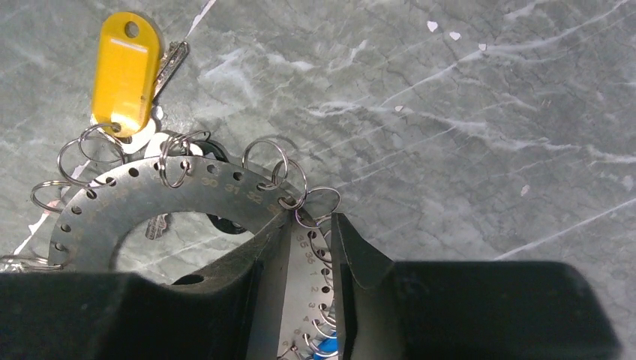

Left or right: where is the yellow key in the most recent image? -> Left
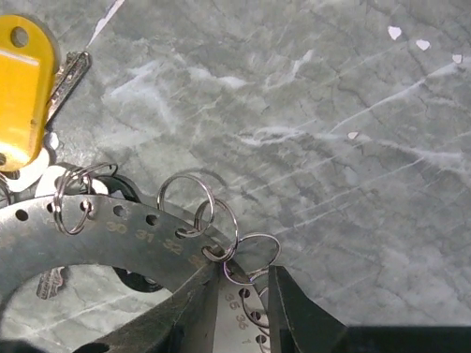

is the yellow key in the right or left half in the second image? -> Left
